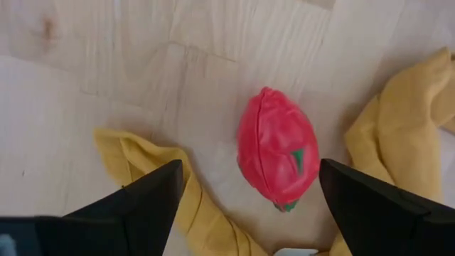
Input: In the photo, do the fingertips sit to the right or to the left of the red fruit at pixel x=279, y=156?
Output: left
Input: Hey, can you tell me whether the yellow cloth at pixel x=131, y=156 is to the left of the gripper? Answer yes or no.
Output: Yes
